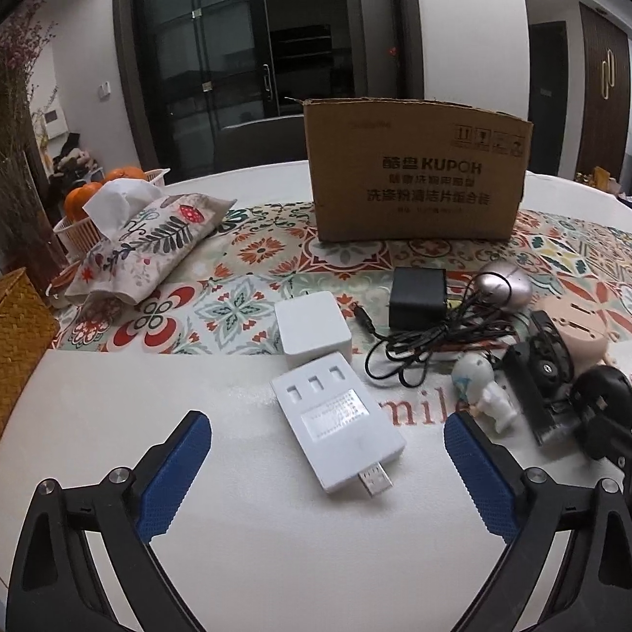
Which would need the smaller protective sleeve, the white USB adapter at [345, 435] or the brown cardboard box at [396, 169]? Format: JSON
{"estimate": "the white USB adapter"}
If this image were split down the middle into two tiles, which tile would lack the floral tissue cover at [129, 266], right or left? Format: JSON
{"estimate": "right"}
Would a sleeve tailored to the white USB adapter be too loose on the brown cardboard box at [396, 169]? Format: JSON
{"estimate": "no"}
